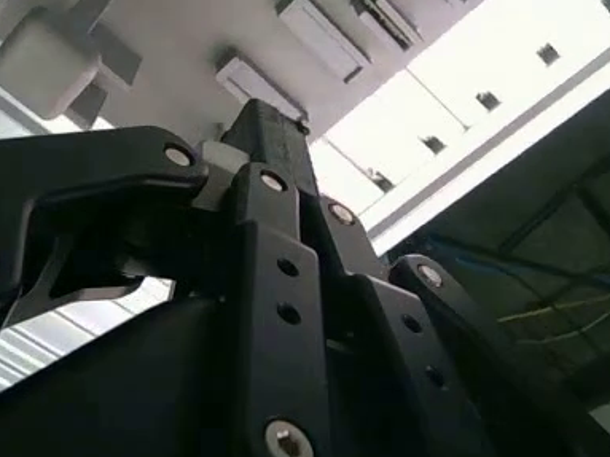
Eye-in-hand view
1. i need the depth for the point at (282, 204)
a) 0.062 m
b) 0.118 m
b
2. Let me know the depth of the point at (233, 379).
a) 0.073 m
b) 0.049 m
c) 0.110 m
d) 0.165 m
a
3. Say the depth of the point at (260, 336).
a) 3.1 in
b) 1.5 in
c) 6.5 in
a
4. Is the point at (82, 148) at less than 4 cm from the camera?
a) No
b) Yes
a
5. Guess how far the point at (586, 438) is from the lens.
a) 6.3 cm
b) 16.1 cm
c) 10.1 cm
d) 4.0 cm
c
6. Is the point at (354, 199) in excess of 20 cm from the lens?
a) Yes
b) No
a
